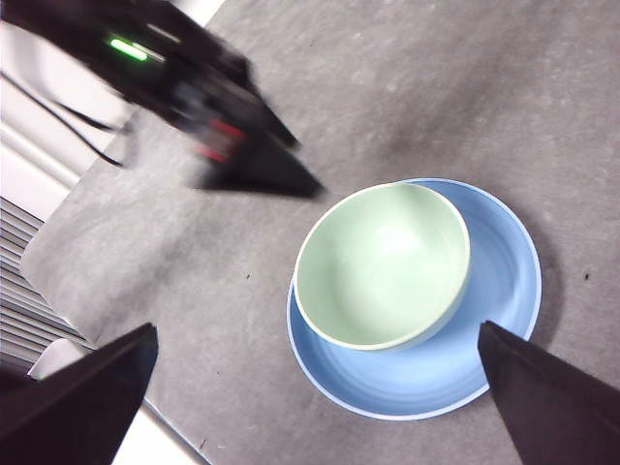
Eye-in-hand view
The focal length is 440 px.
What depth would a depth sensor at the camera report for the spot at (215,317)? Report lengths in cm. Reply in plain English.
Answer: 44.4 cm, roughly.
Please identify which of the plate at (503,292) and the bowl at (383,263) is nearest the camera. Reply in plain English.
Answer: The plate is nearer.
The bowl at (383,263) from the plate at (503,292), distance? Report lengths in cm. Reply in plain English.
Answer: Close to 9.8 cm.
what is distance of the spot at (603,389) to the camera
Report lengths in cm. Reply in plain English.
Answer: About 8.4 cm from the camera.
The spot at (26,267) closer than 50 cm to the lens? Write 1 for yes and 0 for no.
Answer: 0
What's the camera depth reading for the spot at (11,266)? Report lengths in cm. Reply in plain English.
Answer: The camera is 132.7 cm from the spot at (11,266).
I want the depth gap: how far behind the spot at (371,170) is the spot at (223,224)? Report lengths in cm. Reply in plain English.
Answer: By about 6.8 cm.
